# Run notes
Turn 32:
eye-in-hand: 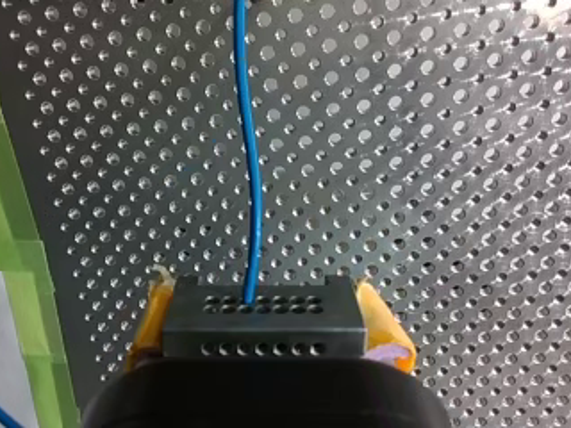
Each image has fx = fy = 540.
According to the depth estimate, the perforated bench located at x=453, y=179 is 37.2 cm from the camera.
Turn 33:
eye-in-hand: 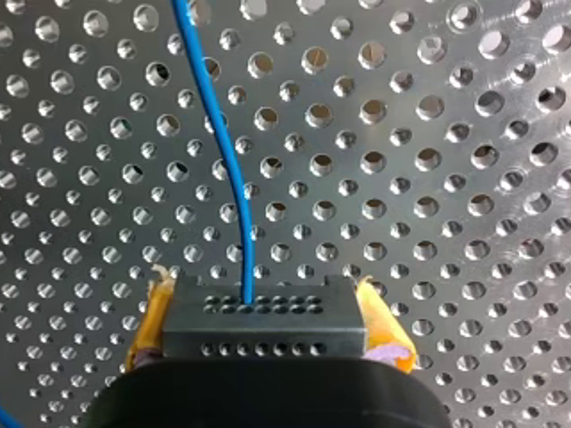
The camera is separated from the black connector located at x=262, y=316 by 10.8 cm.
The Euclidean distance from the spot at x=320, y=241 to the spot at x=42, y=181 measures 12.6 cm.
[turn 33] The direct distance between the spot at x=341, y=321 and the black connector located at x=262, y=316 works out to 1.6 cm.
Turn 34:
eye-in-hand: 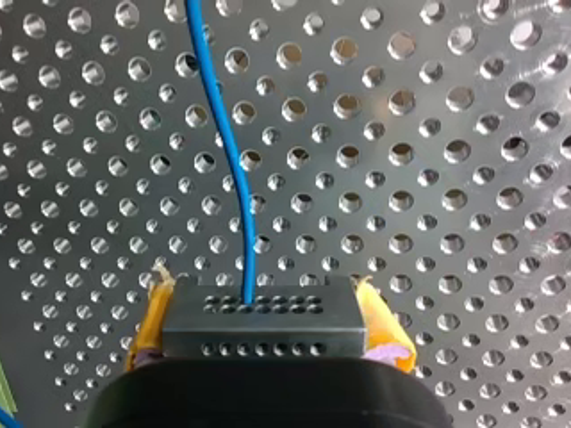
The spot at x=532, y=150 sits 20.6 cm from the camera.
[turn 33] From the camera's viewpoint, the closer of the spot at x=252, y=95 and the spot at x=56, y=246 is the spot at x=252, y=95.
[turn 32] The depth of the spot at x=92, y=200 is 39.7 cm.
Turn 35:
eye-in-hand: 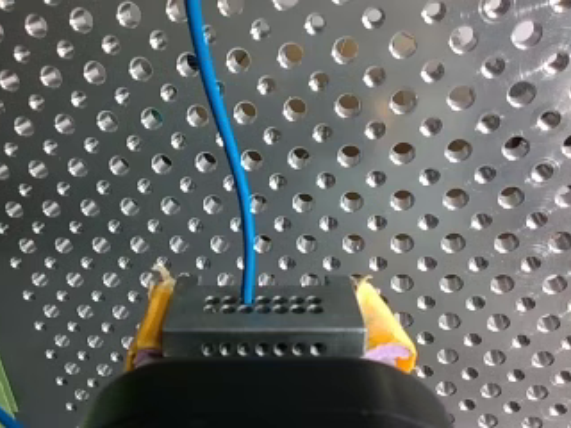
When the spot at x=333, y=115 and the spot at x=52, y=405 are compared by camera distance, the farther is the spot at x=52, y=405.
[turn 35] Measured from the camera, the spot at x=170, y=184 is 23.4 cm away.
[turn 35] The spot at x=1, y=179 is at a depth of 24.6 cm.
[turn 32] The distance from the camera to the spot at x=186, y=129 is 37.3 cm.
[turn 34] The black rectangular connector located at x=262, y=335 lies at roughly 10.2 cm from the camera.
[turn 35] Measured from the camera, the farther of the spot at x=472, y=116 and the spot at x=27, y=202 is the spot at x=27, y=202.
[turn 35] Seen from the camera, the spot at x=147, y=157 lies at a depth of 23.0 cm.
